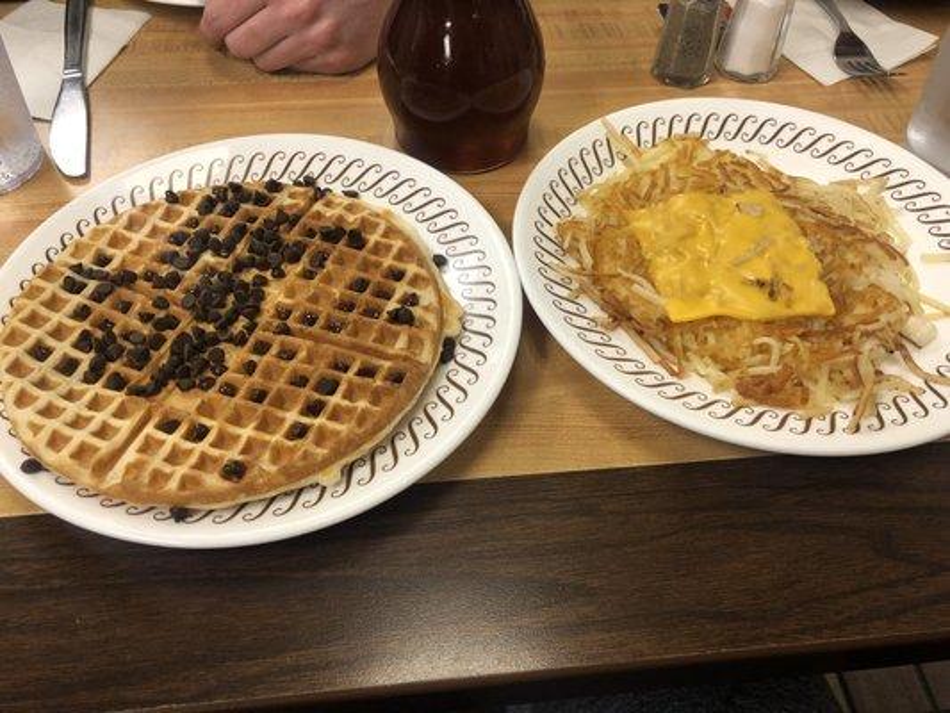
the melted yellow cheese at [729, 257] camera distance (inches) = 20.2
